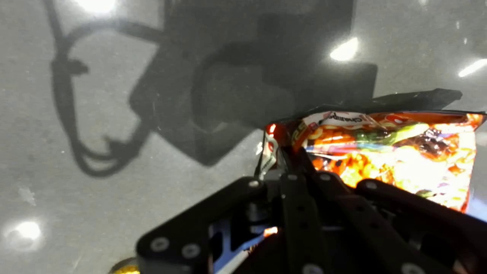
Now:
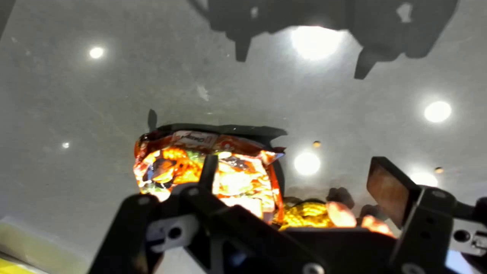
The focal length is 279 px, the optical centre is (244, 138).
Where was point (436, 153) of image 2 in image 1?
hidden
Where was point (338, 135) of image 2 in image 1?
hidden
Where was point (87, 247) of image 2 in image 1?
out of view
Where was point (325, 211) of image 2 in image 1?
out of view
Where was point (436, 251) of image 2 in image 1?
on the gripper
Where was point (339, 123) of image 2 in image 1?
hidden
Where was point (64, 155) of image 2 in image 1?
out of view
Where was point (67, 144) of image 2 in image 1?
out of view
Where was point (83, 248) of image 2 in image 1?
out of view
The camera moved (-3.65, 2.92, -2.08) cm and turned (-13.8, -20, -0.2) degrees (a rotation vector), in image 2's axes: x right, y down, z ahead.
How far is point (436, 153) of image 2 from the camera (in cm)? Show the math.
Match in image 1: hidden, so can't triangulate
Depth ≈ 25.1 cm
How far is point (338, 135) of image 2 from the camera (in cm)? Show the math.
Match in image 1: hidden, so can't triangulate
Depth ≈ 26.2 cm
